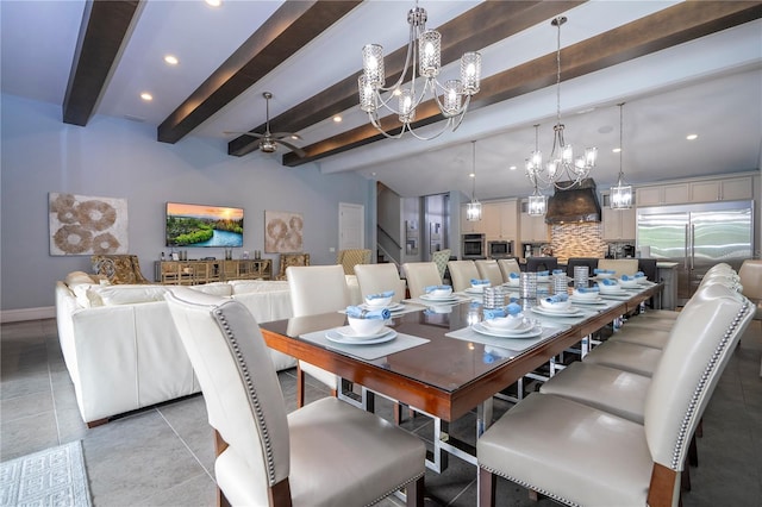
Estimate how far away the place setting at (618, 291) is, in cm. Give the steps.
Edges: (598, 281), (635, 294)
Physical size ≈ 26.8 cm
Size in pixels = √((635 − 598)² + (294 − 281)²) = 39 px
Focal length ≈ 340 px
Distance from the camera = focal length × physical size ÷ size in pixels = 340 × 26.8 ÷ 39 = 233.6 cm
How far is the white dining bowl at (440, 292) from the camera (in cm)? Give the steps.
Edges: (426, 293), (452, 290)
Physical size ≈ 17.2 cm
Size in pixels = √((452 − 426)² + (293 − 290)²) = 26 px
Distance from the camera = focal length × physical size ÷ size in pixels = 340 × 17.2 ÷ 26 = 224.9 cm
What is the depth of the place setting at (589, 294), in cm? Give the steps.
Edges: (571, 297), (601, 296)
Physical size ≈ 17.5 cm
Size in pixels = √((601 − 571)² + (297 − 296)²) = 30 px
Distance from the camera = focal length × physical size ÷ size in pixels = 340 × 17.5 ÷ 30 = 198.3 cm
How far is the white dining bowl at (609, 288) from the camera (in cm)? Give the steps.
Edges: (598, 288), (621, 289)
Physical size ≈ 15.5 cm
Size in pixels = √((621 − 598)² + (289 − 288)²) = 23 px
Distance from the camera = focal length × physical size ÷ size in pixels = 340 × 15.5 ÷ 23 = 229.1 cm
